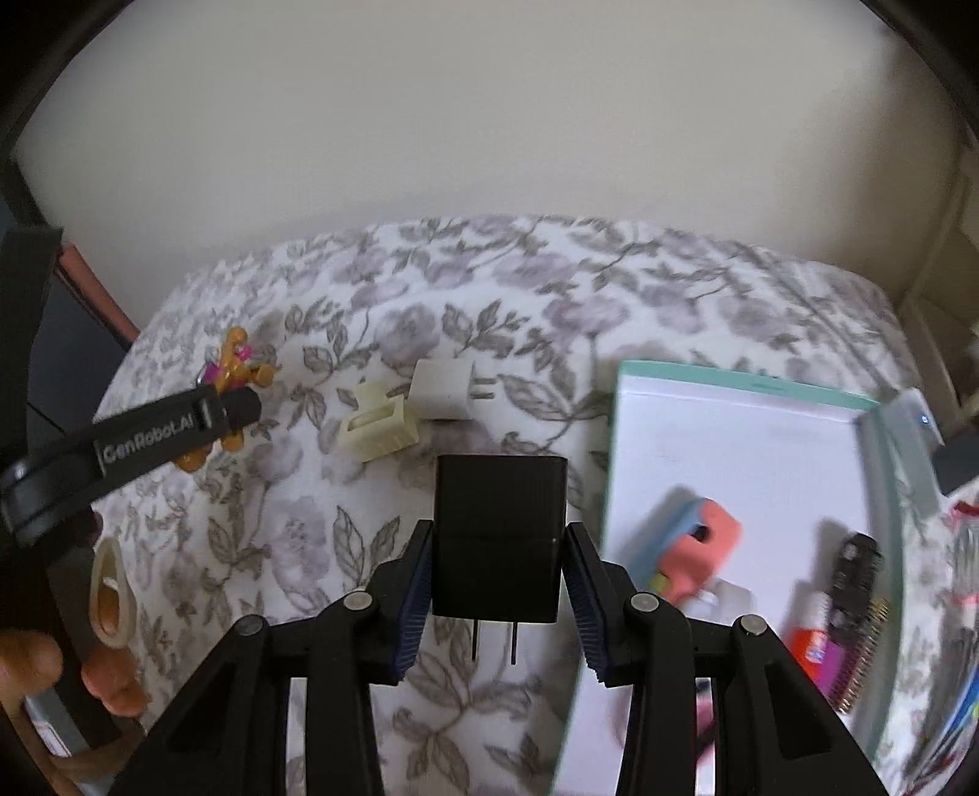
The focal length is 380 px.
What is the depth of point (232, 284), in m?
0.47
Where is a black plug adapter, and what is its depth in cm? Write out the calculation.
Position in the image: (497, 507)
Edge pixels: (434, 536), (562, 540)
Size in the image = √((562 − 434)² + (540 − 536)²) = 128 px
True size ≈ 3.8 cm
Depth = focal length × true size / size in the image = 380 × 3.8 / 128 = 11.3 cm
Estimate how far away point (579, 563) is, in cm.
9.2
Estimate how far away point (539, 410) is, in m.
0.26
